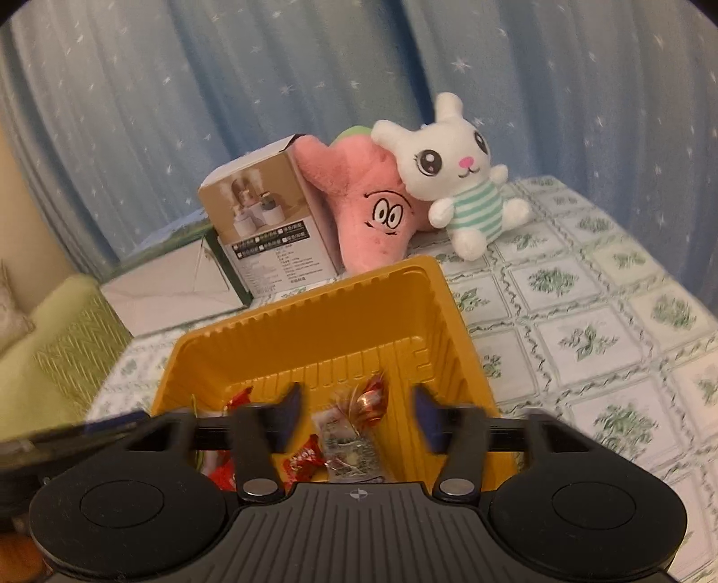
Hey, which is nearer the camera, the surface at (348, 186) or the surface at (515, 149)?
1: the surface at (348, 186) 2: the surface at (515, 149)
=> 1
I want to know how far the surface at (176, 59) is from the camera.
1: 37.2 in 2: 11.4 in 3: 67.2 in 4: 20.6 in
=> 4
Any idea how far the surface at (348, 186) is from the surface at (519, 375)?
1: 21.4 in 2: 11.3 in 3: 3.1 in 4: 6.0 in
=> 2
